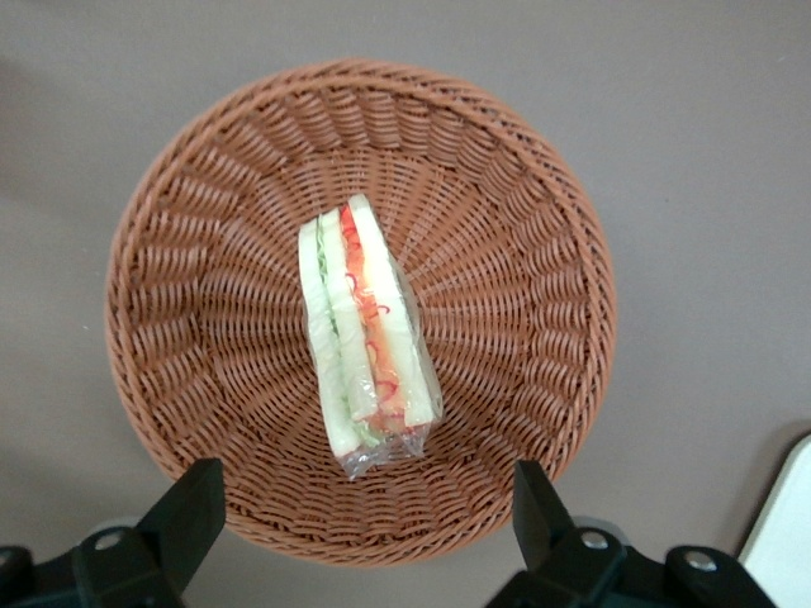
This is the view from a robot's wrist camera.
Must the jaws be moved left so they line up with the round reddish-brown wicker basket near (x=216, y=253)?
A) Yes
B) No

A

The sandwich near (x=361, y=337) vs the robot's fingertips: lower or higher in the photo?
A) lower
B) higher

B

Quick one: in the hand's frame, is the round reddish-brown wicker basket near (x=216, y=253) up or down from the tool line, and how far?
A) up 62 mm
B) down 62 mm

A

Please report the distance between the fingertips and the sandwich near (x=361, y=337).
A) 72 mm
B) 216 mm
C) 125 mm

A

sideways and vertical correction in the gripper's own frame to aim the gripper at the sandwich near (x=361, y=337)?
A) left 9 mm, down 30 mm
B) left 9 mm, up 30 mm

B

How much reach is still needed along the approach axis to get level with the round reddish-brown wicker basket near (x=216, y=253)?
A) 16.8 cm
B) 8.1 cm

A

